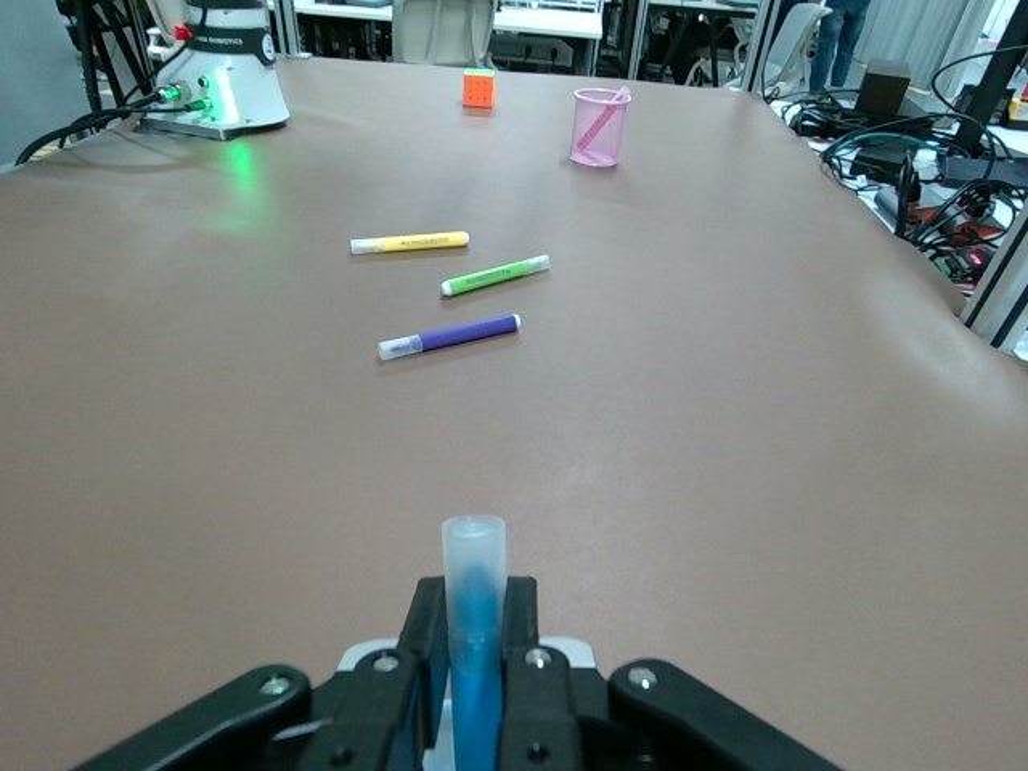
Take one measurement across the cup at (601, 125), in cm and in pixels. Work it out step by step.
Real span ≈ 7.4 cm
Edge pixels: (573, 124), (622, 127)
Span in the image = √((622 - 573)² + (127 - 124)²) = 49 px
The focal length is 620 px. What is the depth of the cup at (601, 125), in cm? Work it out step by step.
Depth = focal length · real span / span in the image = 620 · 7.4 / 49 = 93.6 cm
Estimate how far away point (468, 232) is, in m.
0.750
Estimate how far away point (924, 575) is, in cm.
37.9
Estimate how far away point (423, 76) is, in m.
1.479
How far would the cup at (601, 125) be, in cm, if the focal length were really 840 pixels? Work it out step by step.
Depth = focal length · real span / span in the image = 840 · 7.4 / 49 = 126.9 cm
